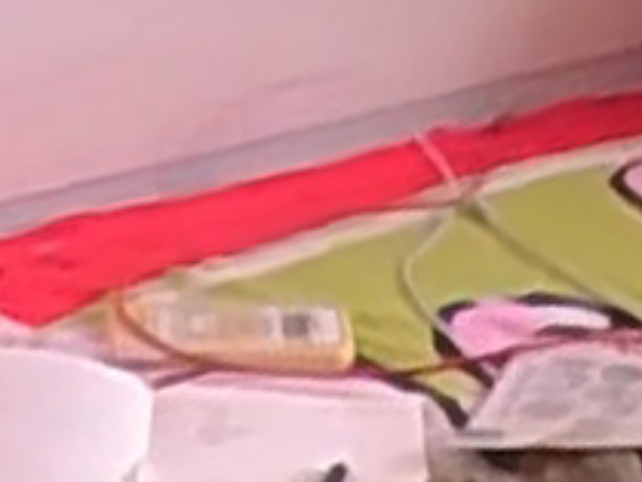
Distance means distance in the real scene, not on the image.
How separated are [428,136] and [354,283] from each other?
0.845 ft

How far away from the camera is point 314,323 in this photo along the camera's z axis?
113.4 cm

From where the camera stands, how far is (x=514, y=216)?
129.0cm

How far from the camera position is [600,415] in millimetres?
1046

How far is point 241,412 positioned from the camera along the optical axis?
1062 millimetres

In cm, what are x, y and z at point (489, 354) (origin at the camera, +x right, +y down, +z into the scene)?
(8.9, 6.0, 113.3)

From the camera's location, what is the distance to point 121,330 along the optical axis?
3.678 feet

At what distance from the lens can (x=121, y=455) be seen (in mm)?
971

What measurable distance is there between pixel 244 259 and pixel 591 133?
29.7cm

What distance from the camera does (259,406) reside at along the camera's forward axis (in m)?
1.068

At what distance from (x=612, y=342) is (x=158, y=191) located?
1.015 ft

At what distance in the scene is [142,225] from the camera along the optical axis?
49.47 inches

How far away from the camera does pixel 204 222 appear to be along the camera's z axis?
1279mm

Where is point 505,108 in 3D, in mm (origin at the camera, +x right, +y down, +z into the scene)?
(126, -91, 1491)

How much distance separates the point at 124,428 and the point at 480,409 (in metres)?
0.193

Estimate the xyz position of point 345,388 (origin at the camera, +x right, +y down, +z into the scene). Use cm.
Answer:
(1.3, 7.5, 109.5)
